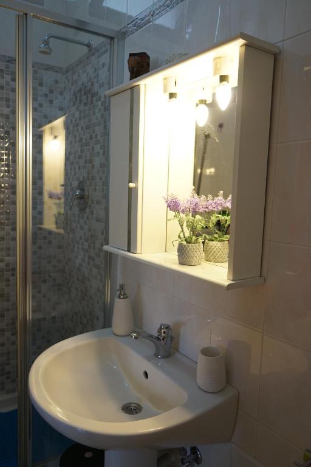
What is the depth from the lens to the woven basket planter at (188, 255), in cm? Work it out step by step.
Edges: (177, 253), (203, 253)
Real span parallel to the image plane ≈ 8.5 cm
Span in pixels = 203 - 177 = 26 px
Focal length ≈ 370 px
Distance = focal length × real span / span in pixels = 370 × 8.5 / 26 = 121.0 cm
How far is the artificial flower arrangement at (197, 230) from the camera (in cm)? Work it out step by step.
Edges: (193, 190), (193, 265)
Real span parallel to the image plane ≈ 25.3 cm
Span in pixels = 265 - 190 = 75 px
Distance = focal length × real span / span in pixels = 370 × 25.3 / 75 = 124.8 cm
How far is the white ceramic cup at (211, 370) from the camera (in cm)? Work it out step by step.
Edges: (210, 346), (210, 393)
Real span parallel to the image plane ≈ 14.3 cm
Span in pixels = 393 - 346 = 47 px
Distance = focal length × real span / span in pixels = 370 × 14.3 / 47 = 112.6 cm
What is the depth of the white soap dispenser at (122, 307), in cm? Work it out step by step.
Edges: (122, 283), (122, 336)
Real span parallel to the image plane ≈ 22.6 cm
Span in pixels = 336 - 283 = 53 px
Distance = focal length × real span / span in pixels = 370 × 22.6 / 53 = 157.8 cm
